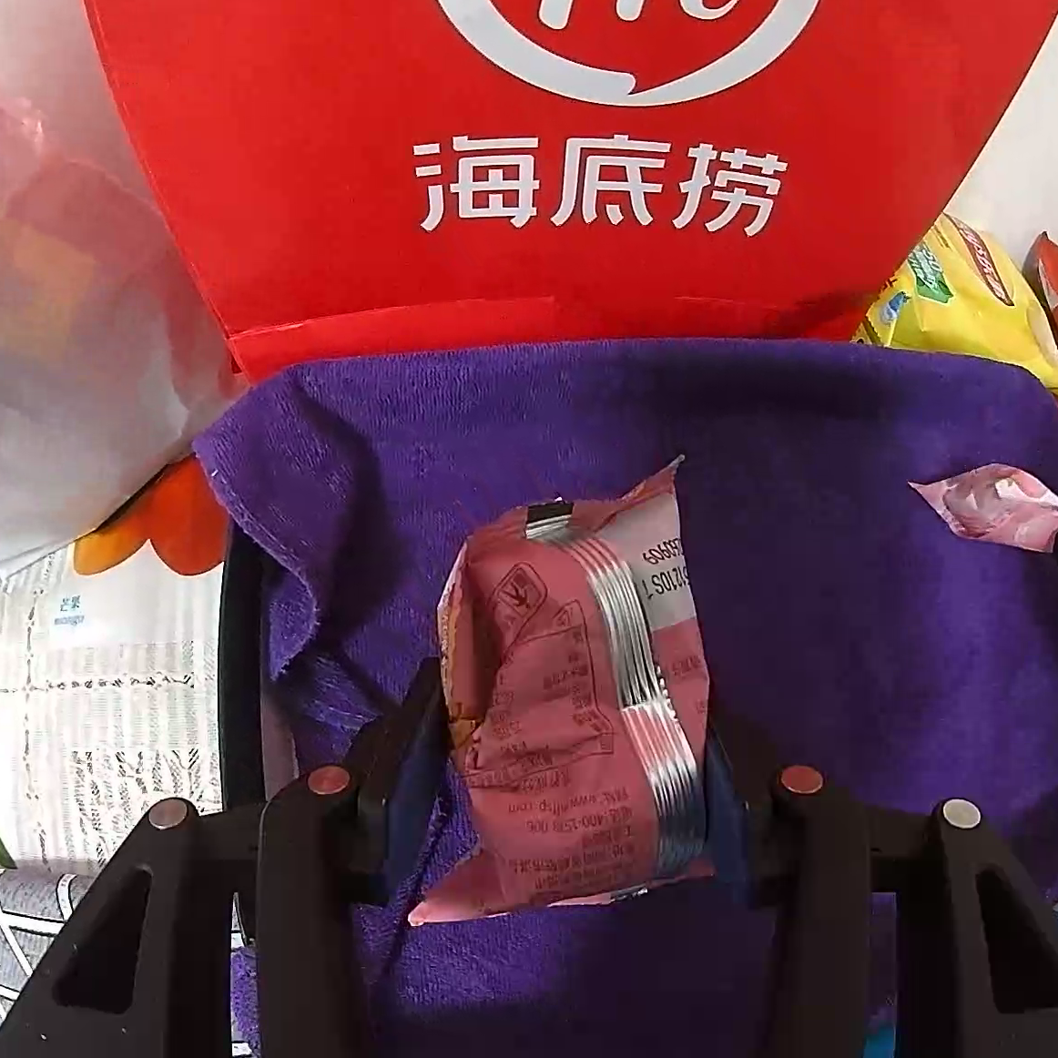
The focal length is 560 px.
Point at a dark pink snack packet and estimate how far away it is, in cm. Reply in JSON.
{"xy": [573, 707], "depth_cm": 8.9}
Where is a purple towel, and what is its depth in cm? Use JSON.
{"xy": [846, 535], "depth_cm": 17.4}
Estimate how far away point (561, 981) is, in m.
0.112
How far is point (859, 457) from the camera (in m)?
0.186
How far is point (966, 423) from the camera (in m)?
0.192
